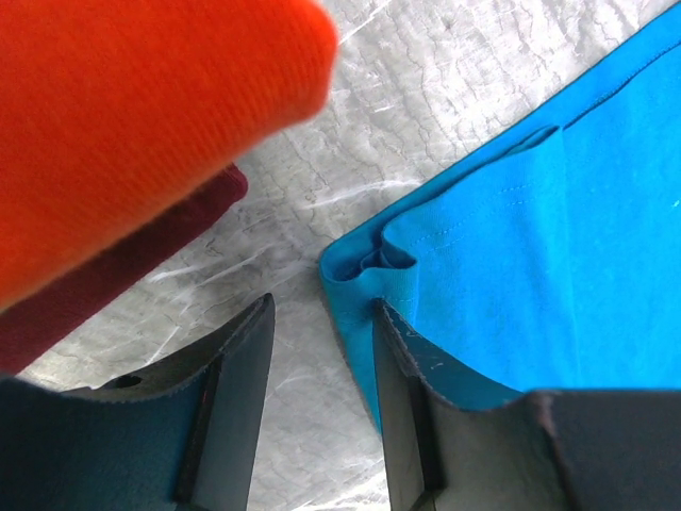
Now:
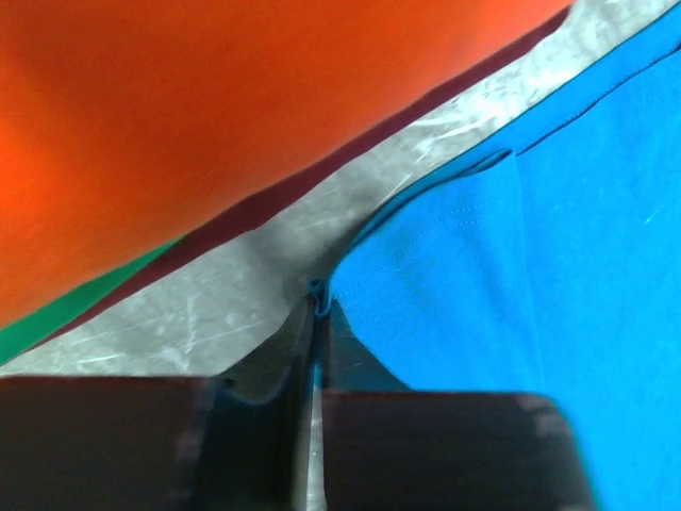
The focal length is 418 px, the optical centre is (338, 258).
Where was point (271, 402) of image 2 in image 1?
on the gripper
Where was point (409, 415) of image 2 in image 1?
on the gripper
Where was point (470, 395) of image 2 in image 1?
on the gripper
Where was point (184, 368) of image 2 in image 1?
out of view
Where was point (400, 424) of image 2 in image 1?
on the gripper
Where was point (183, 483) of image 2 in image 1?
on the gripper
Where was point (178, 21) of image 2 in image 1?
out of view
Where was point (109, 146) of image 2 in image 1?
out of view
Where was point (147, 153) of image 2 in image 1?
out of view
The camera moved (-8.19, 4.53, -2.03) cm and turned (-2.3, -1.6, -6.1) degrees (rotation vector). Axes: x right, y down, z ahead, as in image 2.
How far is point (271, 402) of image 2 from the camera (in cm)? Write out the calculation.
Same point in image 1: it moves with the camera, so can't triangulate
Depth ≈ 6.4 cm
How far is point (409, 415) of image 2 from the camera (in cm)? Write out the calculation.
Same point in image 1: it moves with the camera, so can't triangulate
Depth ≈ 3.2 cm
